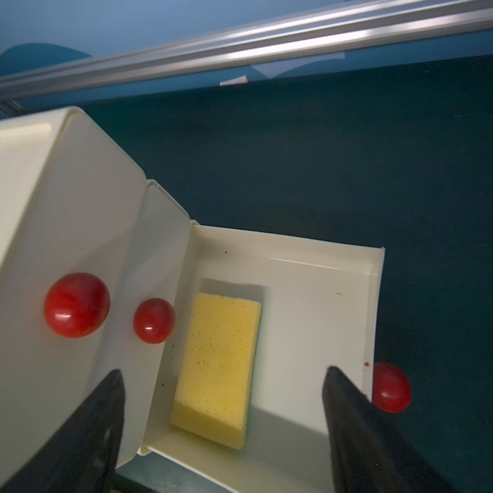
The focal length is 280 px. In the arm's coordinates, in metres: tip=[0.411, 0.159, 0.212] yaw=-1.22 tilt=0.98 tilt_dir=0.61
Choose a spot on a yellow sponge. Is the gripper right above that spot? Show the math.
Yellow sponge: at (213, 391)
Where the gripper would land: (293, 385)
Gap right in the picture ≈ -0.069 m
Gap up in the picture ≈ -0.006 m
Picture right, in the arm's axes = (cos(yaw), sin(yaw)) = (cos(-1.22), sin(-1.22)) = (0.344, -0.939)
Picture up, in the arm's axes = (-sin(yaw), cos(yaw)) = (0.939, 0.344)
Move = gap right × picture right + gap up × picture up = -0.069 × (0.344, -0.939) + (-0.006) × (0.939, 0.344) = (-0.029, 0.063) m
Target = tip + move = (0.411, 0.159) + (-0.029, 0.063) = (0.382, 0.222) m
Length of the move = √((-0.029)² + 0.063²) = 0.069 m
Lined up (within 0.02 m)? 0.069 ≥ 0.02, so no
